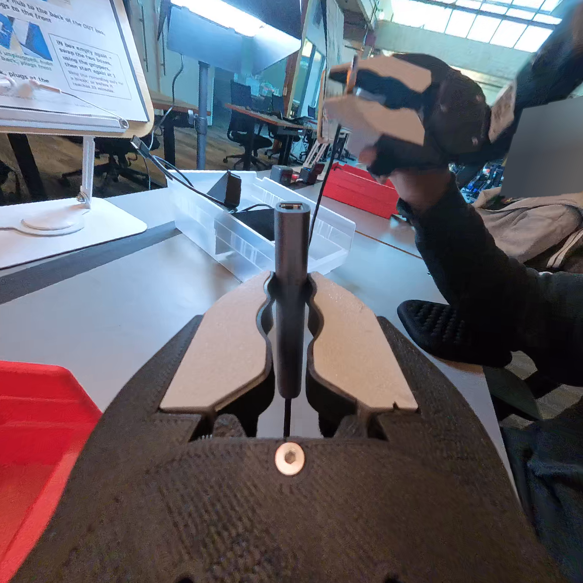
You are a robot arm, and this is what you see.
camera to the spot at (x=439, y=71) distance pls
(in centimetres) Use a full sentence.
The camera sees the spot at (x=439, y=71) at a depth of 22 cm.
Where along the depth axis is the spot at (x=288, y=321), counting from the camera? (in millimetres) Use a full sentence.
The spot at (x=288, y=321) lies at roughly 125 mm from the camera.
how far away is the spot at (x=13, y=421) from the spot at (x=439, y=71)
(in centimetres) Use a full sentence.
The spot at (x=439, y=71) and the spot at (x=13, y=421) are 41 cm apart.
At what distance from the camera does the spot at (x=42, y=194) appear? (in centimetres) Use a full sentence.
The range from the camera to the spot at (x=42, y=194) is 152 cm.
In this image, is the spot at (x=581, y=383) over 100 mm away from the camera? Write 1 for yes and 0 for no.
1
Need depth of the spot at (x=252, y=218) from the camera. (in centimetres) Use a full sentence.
The z-distance from the camera to the spot at (x=252, y=218) is 44 cm.
